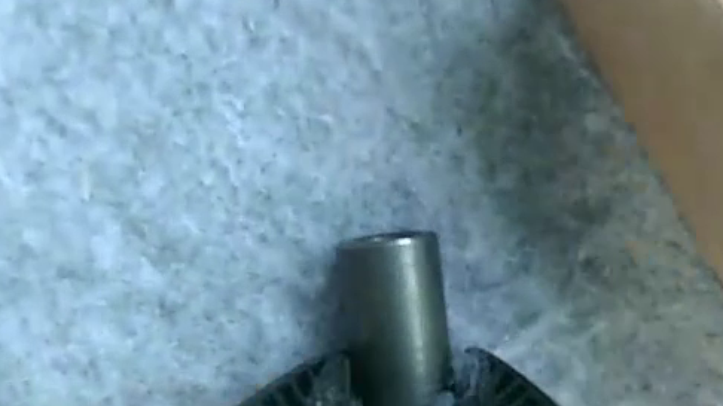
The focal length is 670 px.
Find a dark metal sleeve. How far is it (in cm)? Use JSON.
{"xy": [391, 274], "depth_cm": 10.3}
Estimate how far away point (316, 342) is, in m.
0.12
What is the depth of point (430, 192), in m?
0.12
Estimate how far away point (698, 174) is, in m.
0.11
